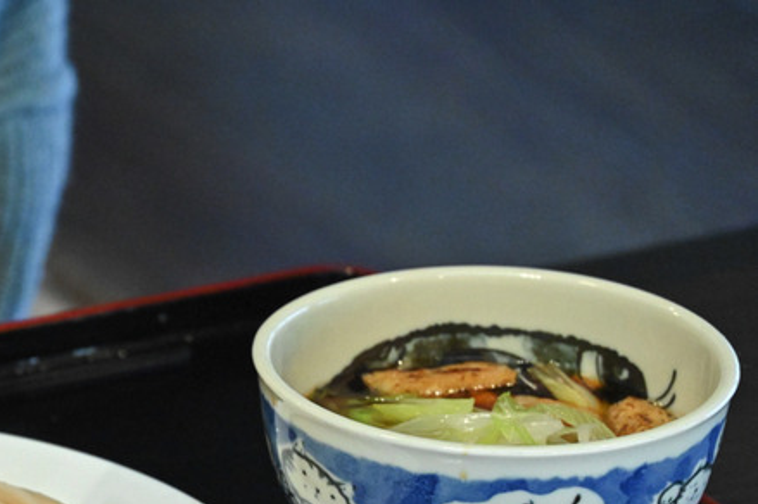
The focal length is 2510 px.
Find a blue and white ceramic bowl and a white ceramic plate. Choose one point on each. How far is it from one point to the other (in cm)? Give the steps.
Blue and white ceramic bowl: pixel (492, 497), depth ≈ 65.4 cm
White ceramic plate: pixel (75, 478), depth ≈ 76.7 cm
Gap across the image ≈ 10.8 cm
Depth gap = 76.7 − 65.4 = 11.3 cm
Straight-line distance = √(gap across the image² + depth gap²) = √(10.8² + 11.3²) = 15.6 cm
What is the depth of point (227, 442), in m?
0.819
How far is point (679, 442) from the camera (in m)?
0.653
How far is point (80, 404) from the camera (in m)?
0.845
